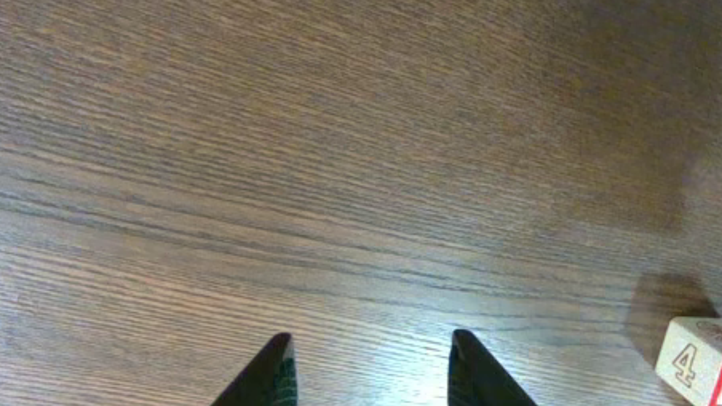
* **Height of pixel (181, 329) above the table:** 0 millimetres
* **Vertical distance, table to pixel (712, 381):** 28 millimetres
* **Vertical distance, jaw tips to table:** 102 millimetres
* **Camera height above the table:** 184 millimetres
